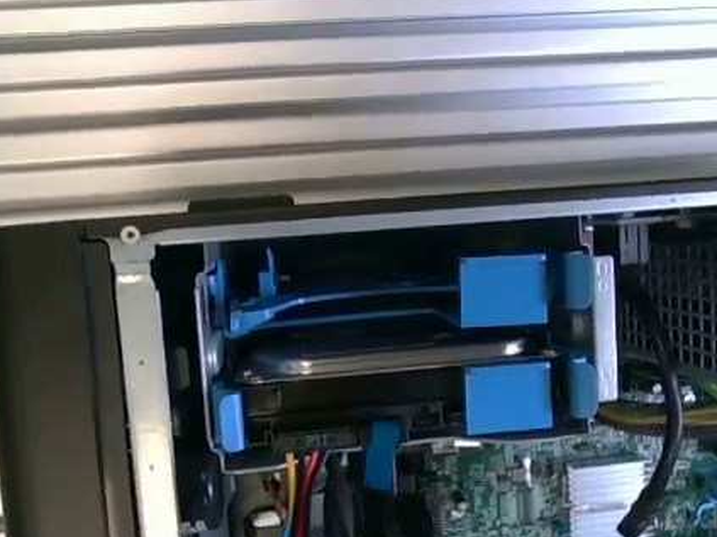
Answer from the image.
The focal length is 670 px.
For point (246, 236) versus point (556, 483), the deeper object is point (556, 483).
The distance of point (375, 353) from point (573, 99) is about 23.0 cm.
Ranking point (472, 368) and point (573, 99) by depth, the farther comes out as point (573, 99).
